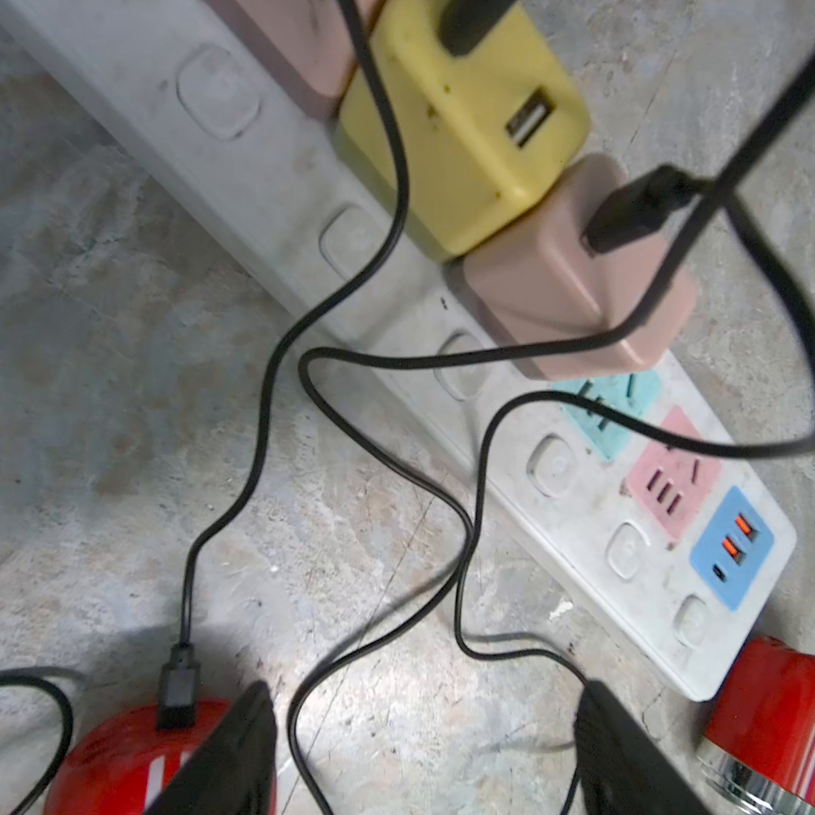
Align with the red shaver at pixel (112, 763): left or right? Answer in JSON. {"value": "left"}
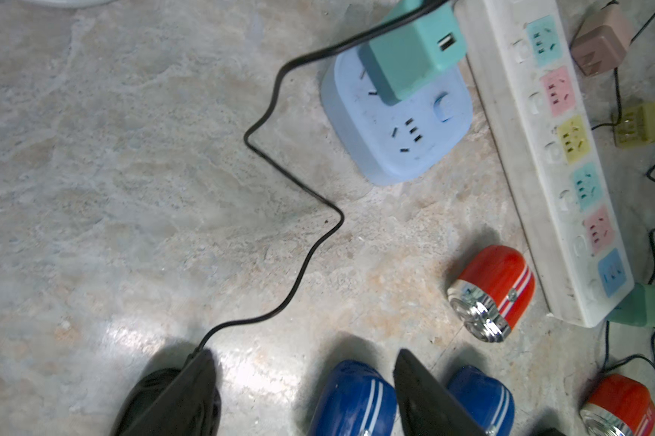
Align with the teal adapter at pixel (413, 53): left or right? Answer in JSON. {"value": "right"}
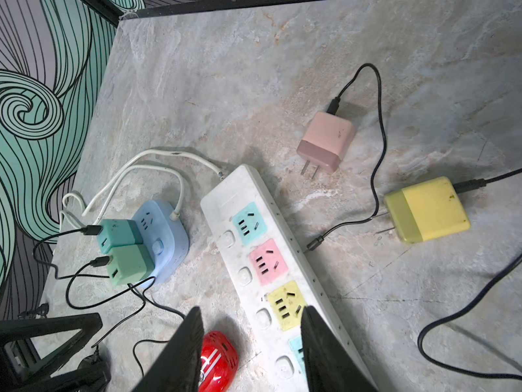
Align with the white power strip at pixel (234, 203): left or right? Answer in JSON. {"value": "left"}
